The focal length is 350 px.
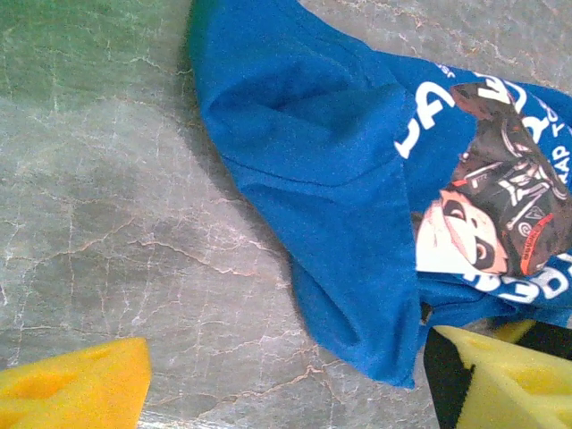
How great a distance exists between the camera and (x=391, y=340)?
0.248 meters

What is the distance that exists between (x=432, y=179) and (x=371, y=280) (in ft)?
0.287

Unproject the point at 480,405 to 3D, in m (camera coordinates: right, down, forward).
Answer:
(0.039, 0.037, 0.069)

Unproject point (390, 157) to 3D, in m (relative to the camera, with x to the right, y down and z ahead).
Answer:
(0.065, -0.034, 0.209)

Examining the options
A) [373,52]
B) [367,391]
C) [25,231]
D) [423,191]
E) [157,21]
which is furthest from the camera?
[367,391]

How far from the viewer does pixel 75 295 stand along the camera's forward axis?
0.592 feet

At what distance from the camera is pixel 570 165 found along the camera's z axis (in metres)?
0.318

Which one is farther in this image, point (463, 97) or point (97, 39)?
point (463, 97)

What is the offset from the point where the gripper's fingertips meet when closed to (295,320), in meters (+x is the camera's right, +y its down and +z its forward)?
(0.008, 0.037, 0.146)

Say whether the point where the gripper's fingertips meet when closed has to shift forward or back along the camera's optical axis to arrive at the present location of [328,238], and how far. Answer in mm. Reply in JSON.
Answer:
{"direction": "forward", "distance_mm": 120}

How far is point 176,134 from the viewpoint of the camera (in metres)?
0.198

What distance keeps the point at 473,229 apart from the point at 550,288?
0.297 feet

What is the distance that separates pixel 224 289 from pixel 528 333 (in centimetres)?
25.8

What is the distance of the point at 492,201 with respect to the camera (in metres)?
0.262

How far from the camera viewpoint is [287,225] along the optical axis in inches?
7.87

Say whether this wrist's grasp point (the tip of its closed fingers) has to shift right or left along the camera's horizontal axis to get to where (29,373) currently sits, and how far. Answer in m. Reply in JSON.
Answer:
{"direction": "left", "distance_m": 0.053}

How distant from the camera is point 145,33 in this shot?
187 millimetres

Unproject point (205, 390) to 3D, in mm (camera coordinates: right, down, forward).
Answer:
(-47, 107, 214)

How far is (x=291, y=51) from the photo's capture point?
18.4 cm

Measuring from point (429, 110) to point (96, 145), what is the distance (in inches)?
8.34

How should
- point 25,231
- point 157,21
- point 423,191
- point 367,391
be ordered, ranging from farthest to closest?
1. point 367,391
2. point 423,191
3. point 157,21
4. point 25,231

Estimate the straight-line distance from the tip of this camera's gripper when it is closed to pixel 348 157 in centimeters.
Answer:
11.5

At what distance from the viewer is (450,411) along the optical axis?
81 millimetres

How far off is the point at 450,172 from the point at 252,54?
16.4 cm

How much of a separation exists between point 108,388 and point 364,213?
0.183m

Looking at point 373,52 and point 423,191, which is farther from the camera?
point 423,191

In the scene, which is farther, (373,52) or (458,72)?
(458,72)
